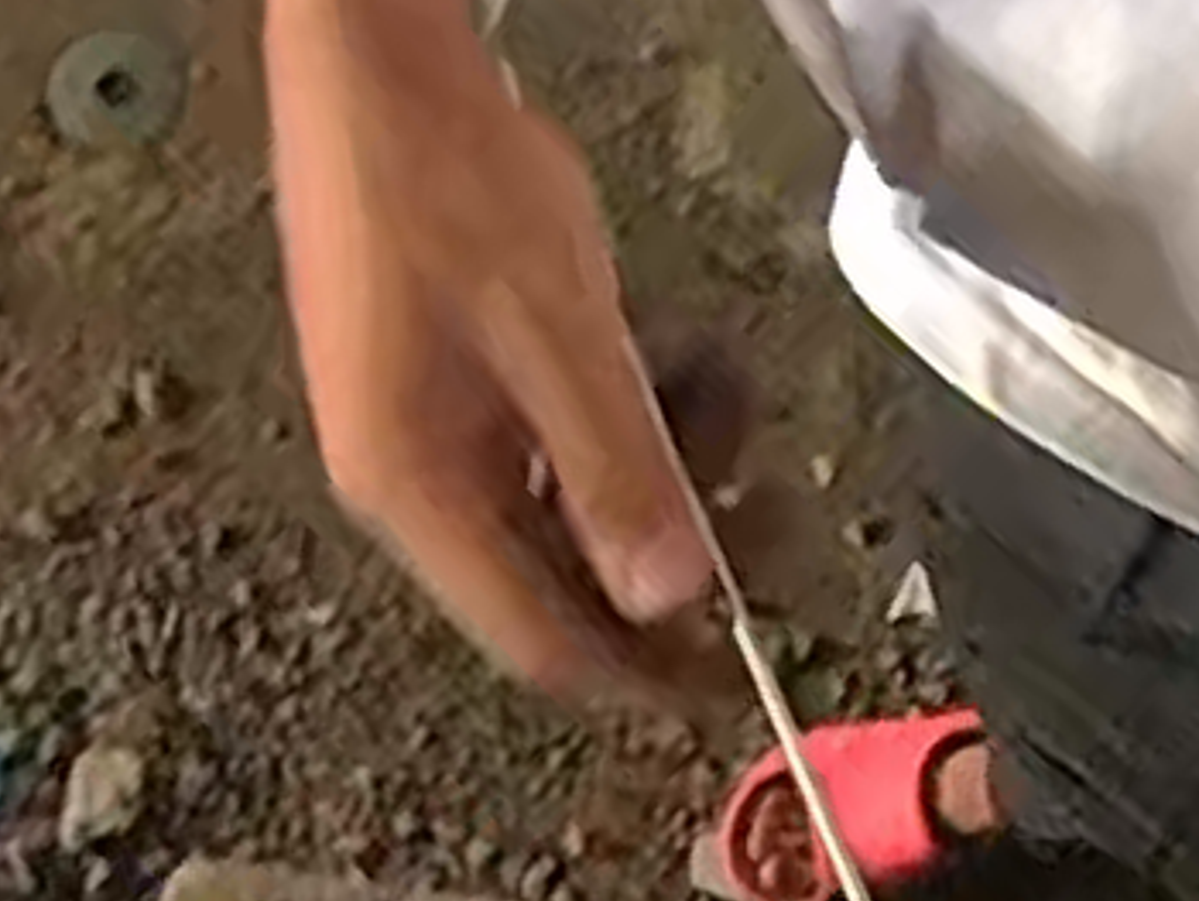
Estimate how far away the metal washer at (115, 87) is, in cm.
160.9
